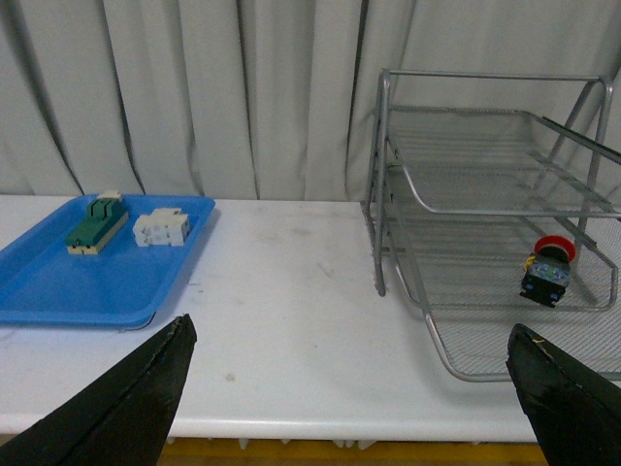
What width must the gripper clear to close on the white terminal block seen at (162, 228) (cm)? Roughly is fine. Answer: I'd put it at 9 cm.
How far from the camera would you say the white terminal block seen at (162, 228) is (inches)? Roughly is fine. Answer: Close to 24 in.
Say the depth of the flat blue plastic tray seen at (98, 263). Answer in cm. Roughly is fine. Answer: 57 cm.
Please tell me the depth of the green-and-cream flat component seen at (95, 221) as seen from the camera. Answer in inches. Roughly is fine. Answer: Around 25 in.
